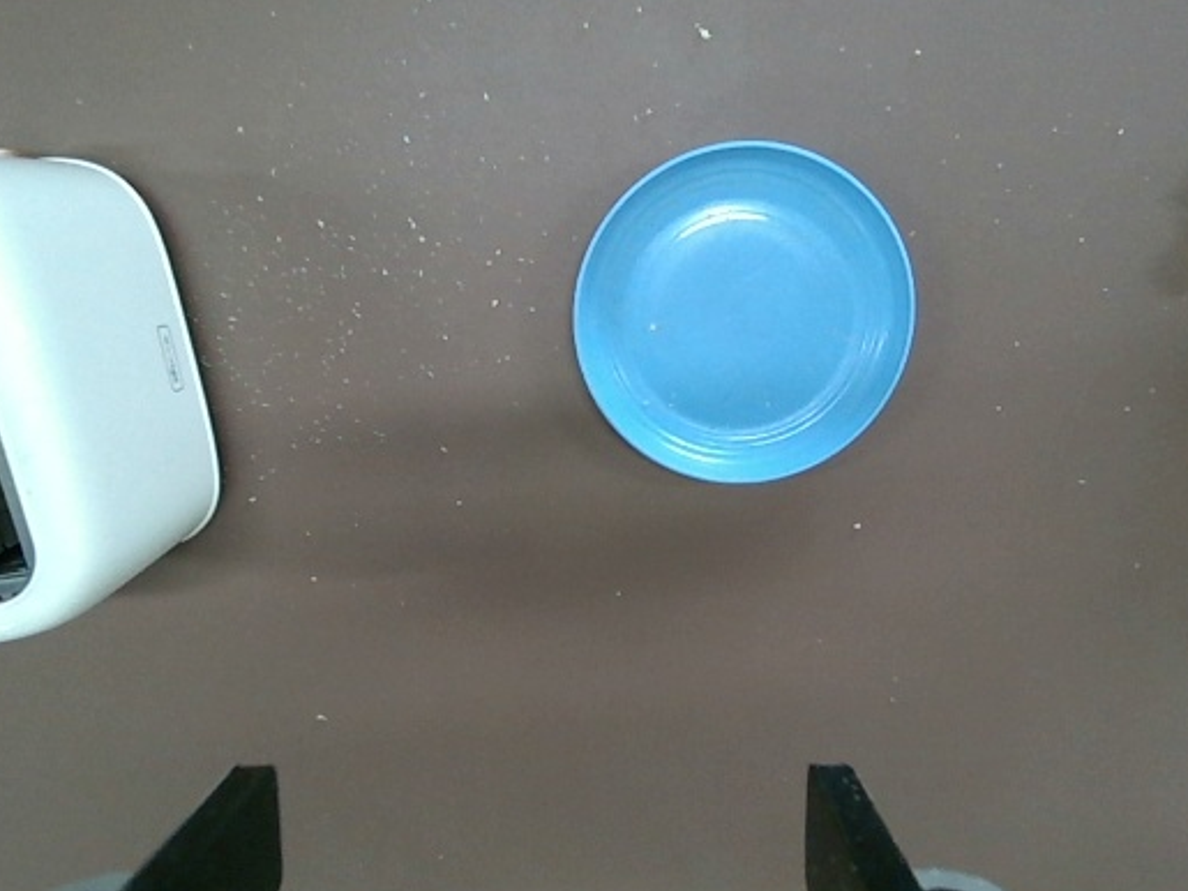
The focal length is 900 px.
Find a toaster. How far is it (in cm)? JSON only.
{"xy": [24, 338], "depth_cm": 38.3}
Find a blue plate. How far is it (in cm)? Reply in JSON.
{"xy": [746, 280], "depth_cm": 52.9}
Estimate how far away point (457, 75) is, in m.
0.504
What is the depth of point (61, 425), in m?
0.397
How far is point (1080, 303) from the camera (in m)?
0.542
